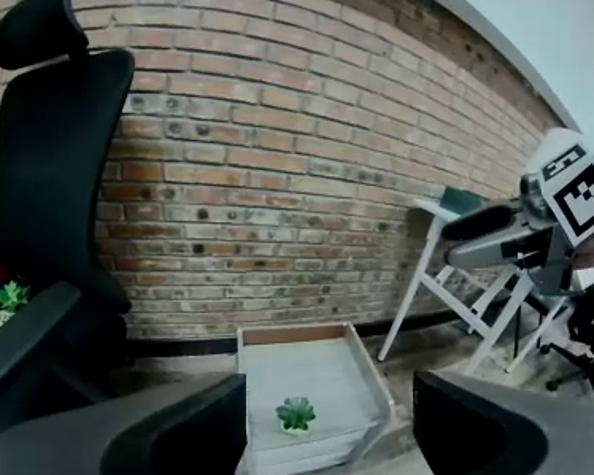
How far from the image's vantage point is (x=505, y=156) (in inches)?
35.68

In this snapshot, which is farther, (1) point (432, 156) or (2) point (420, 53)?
(1) point (432, 156)

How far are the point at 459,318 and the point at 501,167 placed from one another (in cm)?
104.1

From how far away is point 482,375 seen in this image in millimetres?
934

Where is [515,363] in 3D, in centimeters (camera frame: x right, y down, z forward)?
(121.5, 70.6, 92.2)

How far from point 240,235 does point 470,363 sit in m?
0.836

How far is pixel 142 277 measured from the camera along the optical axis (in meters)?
0.756

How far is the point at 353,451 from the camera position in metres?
0.540

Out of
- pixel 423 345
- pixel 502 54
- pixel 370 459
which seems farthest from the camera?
pixel 423 345

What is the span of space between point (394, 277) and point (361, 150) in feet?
1.976

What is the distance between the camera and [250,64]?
584 mm

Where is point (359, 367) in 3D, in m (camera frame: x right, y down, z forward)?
(0.163, 0.354, 0.583)

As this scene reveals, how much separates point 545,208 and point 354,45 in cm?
70.7

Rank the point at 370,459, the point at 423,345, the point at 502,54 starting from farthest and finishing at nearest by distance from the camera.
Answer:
the point at 423,345, the point at 502,54, the point at 370,459

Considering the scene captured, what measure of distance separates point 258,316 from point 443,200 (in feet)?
2.761

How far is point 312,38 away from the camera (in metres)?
0.582

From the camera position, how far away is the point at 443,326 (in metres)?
1.297

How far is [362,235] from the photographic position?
0.897 meters

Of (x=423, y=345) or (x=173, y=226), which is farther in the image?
(x=423, y=345)

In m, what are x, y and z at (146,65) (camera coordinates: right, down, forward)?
(-0.400, -0.445, 0.525)

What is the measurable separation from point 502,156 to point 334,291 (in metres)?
1.055

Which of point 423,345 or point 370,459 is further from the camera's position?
point 423,345

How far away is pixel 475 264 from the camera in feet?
0.709
